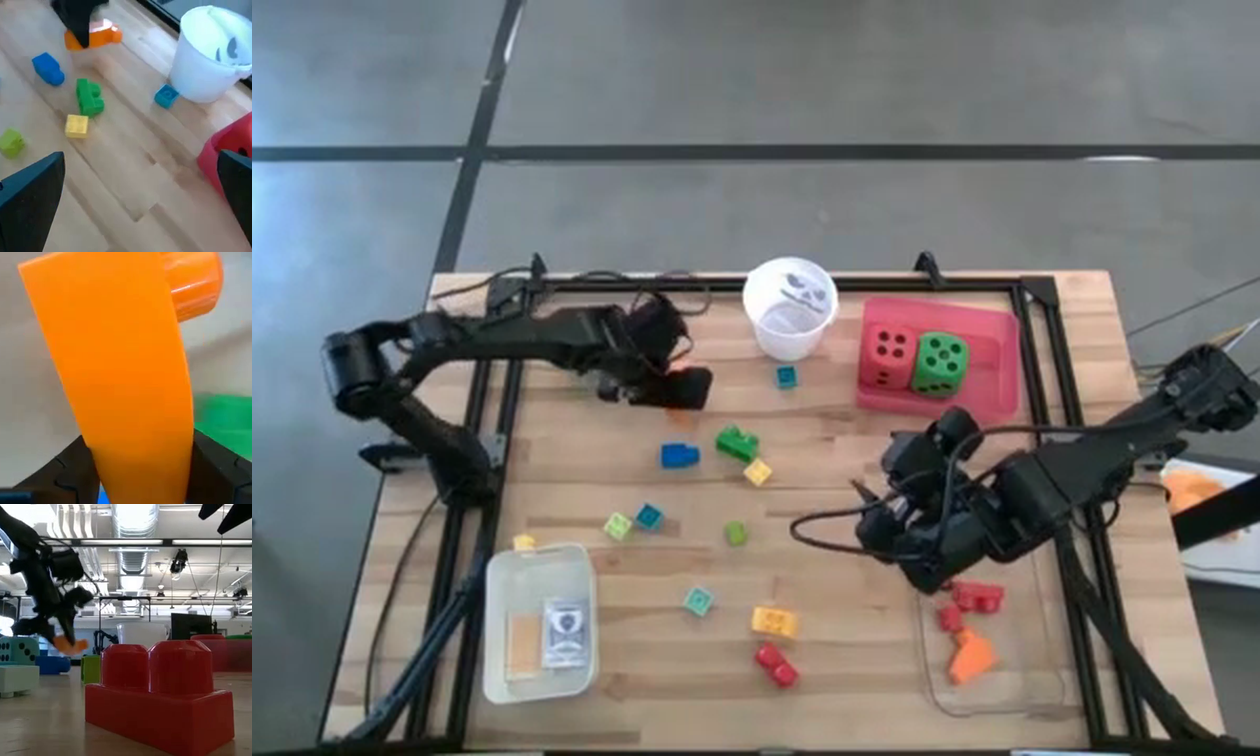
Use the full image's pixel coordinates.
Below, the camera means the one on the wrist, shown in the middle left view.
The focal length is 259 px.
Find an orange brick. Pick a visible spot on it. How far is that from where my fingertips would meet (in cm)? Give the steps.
Where the fingertips would meet: at (139, 434), depth ≈ 11.0 cm
Orange brick: at (122, 363), depth ≈ 7.1 cm
Ahead = object depth - fingertip depth = 7.1 - 11.0 = -3.9 cm
Right of the fingertips ≈ -0.8 cm
Down from the fingertips ≈ -2.6 cm
Total distance = sqrt(ahead^2 + right^2 + down^2) = sqrt((-3.9)^2 + (-0.8)^2 + (-2.6)^2) = 4.8 cm
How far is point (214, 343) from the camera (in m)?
0.17
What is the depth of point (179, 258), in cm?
7.1
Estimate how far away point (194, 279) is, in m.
0.07
